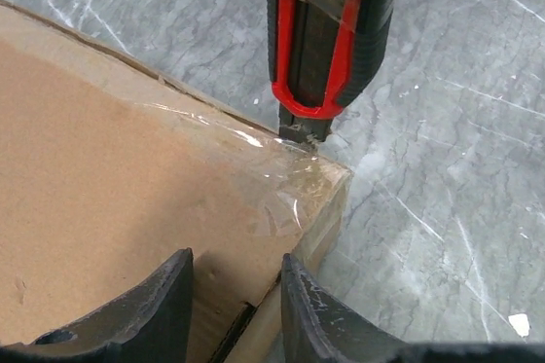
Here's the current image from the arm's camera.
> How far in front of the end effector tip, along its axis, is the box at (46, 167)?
~1.7 in
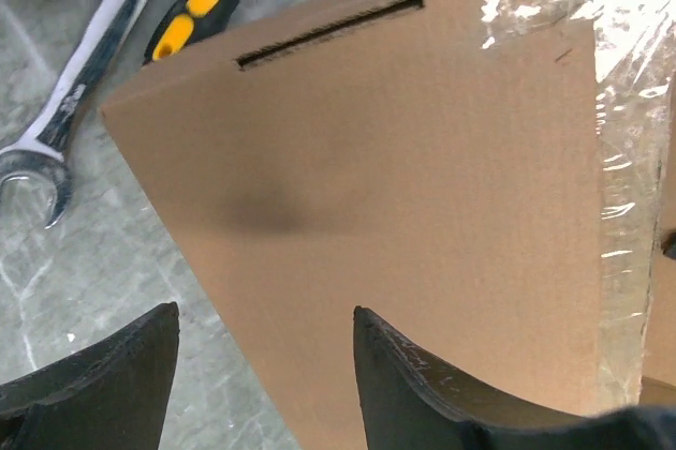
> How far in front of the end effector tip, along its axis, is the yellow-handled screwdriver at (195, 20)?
~7.1 in
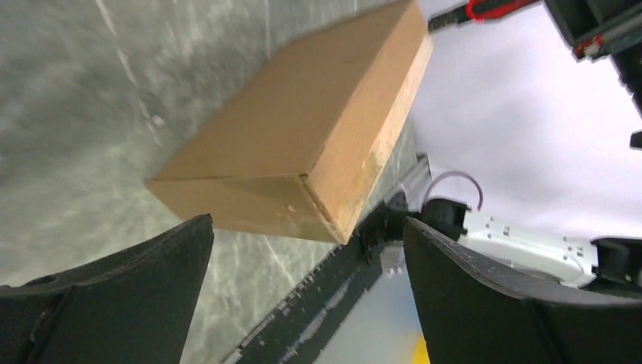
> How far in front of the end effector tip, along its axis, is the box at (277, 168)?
~2.0 in
